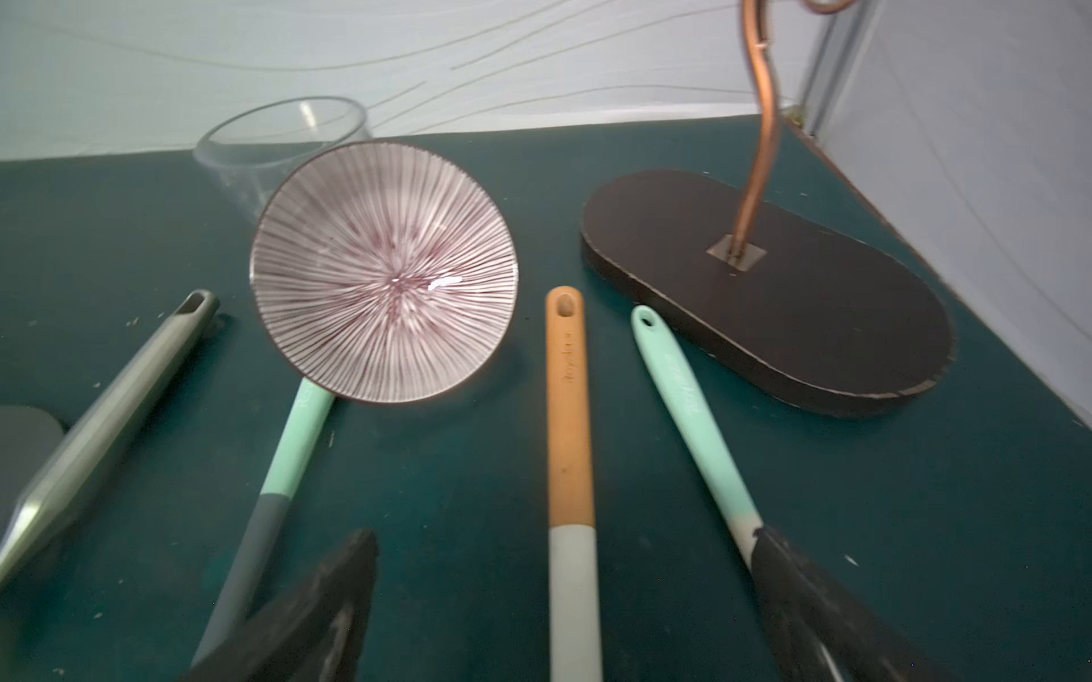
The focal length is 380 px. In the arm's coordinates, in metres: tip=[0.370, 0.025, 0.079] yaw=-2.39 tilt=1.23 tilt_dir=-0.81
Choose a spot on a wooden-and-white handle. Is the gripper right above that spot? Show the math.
Wooden-and-white handle: pixel (569, 414)
Going straight down, the gripper lands at: (567, 602)
Error right in the picture ≈ 0.002 m
Error up in the picture ≈ 0.068 m
Picture right, in the arm's axes = (cos(yaw), sin(yaw)) = (cos(-2.39), sin(-2.39)) = (-0.731, -0.683)
Picture up, in the arm's axes = (-sin(yaw), cos(yaw)) = (0.683, -0.731)
Move = error right * picture right + error up * picture up = 0.002 * (-0.731, -0.683) + 0.068 * (0.683, -0.731) = (0.045, -0.051) m
New position = tip + move = (0.370, 0.025) + (0.045, -0.051) = (0.415, -0.026) m
Length of the move = sqrt(0.045^2 + (-0.051)^2) = 0.068 m
Lined up (within 0.02 m)? 0.068 >= 0.02, so no
